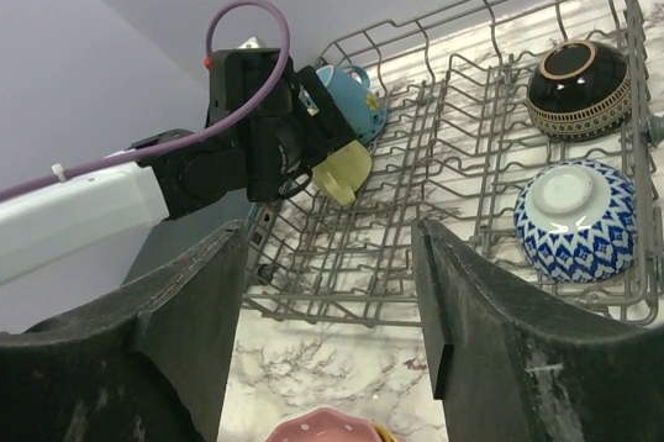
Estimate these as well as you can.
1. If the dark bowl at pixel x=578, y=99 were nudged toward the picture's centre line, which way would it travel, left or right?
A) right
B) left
B
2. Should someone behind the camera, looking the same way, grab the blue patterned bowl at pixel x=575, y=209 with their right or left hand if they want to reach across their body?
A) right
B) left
B
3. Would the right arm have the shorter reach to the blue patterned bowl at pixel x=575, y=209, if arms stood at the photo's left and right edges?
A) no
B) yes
B
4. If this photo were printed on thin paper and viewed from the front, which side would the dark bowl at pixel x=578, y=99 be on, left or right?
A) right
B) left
A
